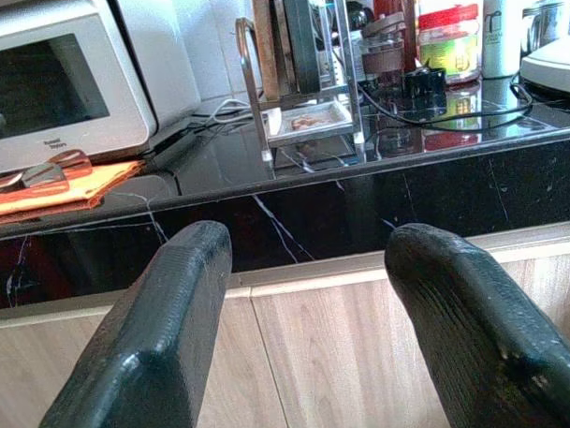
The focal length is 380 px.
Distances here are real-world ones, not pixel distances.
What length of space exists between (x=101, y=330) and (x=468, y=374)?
6.3cm

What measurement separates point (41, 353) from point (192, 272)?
550mm

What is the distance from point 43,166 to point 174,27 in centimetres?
41.0

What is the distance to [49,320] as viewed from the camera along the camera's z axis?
466 millimetres

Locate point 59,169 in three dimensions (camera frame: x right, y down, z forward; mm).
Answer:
(-303, -59, 504)

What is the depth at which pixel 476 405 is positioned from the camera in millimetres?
64

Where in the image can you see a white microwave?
(60, 79)

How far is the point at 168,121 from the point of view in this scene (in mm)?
648

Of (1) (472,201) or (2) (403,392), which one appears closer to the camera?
(1) (472,201)

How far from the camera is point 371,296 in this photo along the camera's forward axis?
43.7 centimetres

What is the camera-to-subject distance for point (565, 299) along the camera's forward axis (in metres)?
0.42

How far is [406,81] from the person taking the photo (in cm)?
60.2

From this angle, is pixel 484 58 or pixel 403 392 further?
pixel 484 58

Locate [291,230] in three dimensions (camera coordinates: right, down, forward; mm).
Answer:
(7, 18, 403)

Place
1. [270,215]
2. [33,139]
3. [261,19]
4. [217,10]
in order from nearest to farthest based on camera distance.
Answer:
[261,19]
[270,215]
[33,139]
[217,10]

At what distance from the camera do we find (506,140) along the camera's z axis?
0.35m

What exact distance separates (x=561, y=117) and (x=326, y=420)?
1.584 ft

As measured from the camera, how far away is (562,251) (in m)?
0.39
